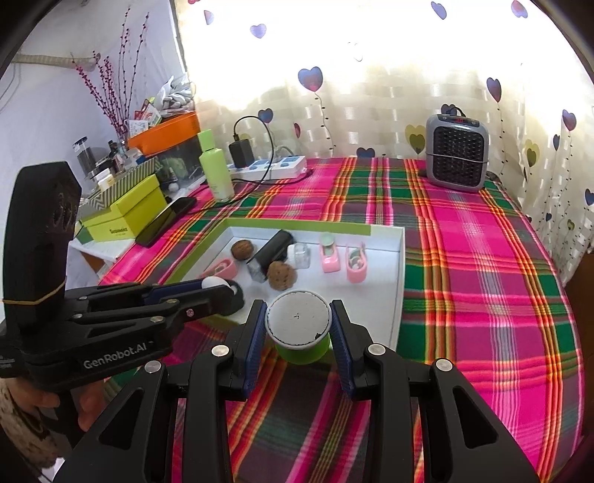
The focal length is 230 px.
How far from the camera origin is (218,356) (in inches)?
2.89

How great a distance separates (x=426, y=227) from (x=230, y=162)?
1.952 feet

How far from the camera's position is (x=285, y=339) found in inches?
4.06

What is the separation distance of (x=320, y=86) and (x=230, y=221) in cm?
39.2

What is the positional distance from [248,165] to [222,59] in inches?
13.57

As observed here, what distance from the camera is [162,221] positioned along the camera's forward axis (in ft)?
1.405

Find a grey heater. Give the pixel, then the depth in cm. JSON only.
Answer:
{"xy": [457, 152], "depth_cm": 28.3}

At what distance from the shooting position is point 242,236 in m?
0.329

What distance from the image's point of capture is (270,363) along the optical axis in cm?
17.9

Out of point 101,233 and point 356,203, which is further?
point 101,233

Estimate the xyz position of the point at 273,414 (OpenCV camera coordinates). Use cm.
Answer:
(-1.7, 12.8, 14.4)

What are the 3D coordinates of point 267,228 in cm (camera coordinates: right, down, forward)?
(-3.7, -2.8, 30.1)

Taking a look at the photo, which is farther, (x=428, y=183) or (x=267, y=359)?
(x=428, y=183)

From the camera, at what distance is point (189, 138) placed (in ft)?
1.857

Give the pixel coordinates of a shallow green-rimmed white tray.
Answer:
(399, 268)

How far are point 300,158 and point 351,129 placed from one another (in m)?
0.152

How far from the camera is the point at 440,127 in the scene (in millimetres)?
276

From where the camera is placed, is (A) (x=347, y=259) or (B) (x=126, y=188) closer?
(A) (x=347, y=259)

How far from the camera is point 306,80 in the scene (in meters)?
0.432
